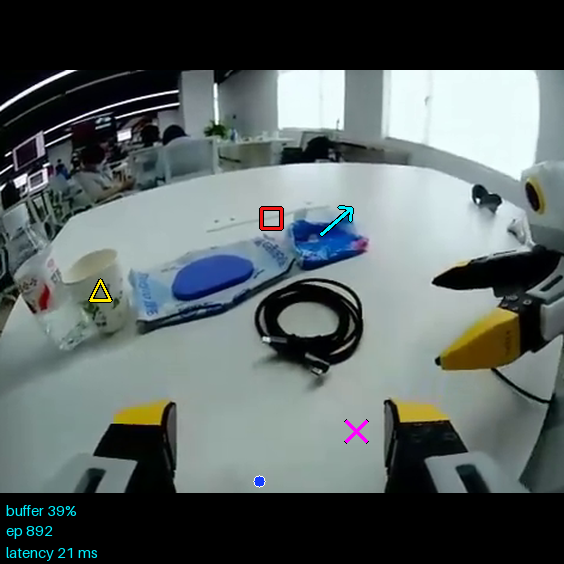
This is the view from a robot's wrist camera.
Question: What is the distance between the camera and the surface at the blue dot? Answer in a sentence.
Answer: The depth is 13.4 centimetres.

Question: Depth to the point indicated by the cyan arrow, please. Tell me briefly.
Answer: Depth: 58.0 centimetres.

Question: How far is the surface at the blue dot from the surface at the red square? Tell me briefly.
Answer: roughly 46.3 centimetres

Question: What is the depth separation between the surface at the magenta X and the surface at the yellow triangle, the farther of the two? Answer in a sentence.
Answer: The surface at the yellow triangle sits 5.0 centimetres further back.

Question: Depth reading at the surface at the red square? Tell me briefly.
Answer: About 51.3 centimetres from the camera.

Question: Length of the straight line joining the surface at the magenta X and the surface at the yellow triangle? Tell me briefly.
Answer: roughly 27.4 centimetres

